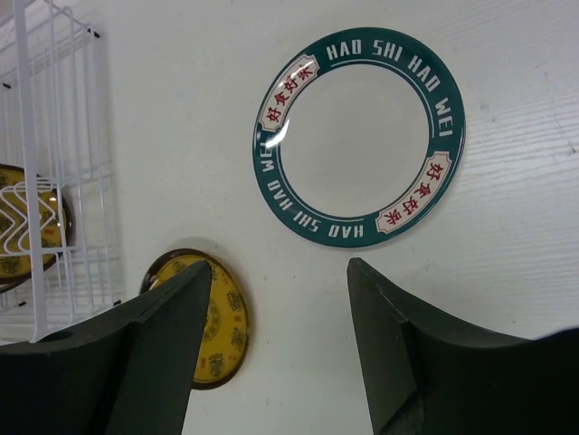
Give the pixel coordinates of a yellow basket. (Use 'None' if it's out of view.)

None

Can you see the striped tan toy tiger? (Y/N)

N

